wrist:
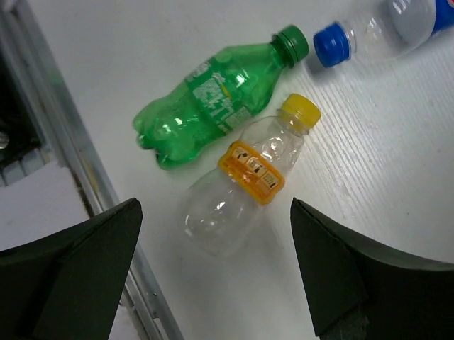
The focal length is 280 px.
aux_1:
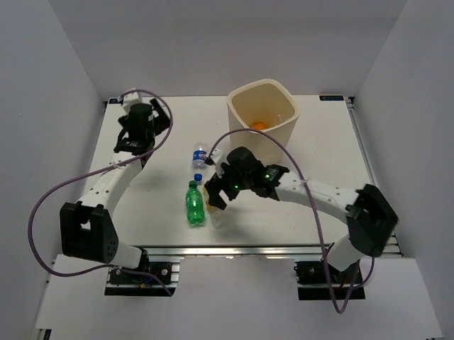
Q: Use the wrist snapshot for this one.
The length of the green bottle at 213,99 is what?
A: Lengthwise, the green bottle at 213,99 comes in at around 16.0 cm.
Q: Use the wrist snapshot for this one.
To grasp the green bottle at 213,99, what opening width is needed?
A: The physical width of the green bottle at 213,99 comes out to 5.8 cm.
